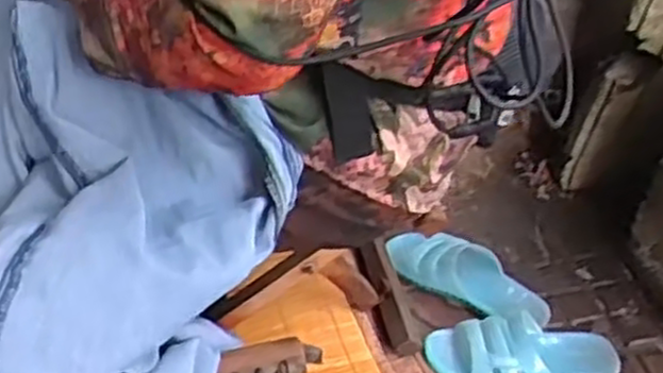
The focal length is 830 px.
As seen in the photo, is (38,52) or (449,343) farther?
(449,343)

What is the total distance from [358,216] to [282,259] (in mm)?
210

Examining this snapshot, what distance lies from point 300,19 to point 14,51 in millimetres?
242

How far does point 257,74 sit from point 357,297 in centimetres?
51.9

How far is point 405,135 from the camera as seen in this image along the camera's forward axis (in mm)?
712

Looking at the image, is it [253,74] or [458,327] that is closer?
[253,74]

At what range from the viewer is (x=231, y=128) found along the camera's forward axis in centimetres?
67.3

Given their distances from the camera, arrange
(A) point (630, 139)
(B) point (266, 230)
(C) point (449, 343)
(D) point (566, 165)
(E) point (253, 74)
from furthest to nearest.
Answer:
(D) point (566, 165), (A) point (630, 139), (C) point (449, 343), (B) point (266, 230), (E) point (253, 74)

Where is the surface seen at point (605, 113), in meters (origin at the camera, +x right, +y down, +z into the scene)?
(0.362, -0.097, 1.127)

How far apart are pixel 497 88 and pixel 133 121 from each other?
31.9 cm

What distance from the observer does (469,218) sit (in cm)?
129.1

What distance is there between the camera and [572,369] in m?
0.99

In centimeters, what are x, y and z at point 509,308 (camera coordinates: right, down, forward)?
(21.8, 15.0, 102.8)

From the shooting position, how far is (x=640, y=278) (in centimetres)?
112.6

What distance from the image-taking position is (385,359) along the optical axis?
1.00m

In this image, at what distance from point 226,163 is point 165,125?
5.9 cm

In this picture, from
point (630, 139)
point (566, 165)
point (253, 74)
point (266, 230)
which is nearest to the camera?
point (253, 74)

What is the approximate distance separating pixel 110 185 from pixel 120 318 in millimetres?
118

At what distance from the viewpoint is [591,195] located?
120.2 cm

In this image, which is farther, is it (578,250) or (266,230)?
(578,250)

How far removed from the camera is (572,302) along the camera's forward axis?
1105mm

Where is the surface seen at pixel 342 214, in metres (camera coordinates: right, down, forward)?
(0.009, 0.025, 0.740)

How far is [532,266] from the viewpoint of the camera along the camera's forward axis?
3.877 ft
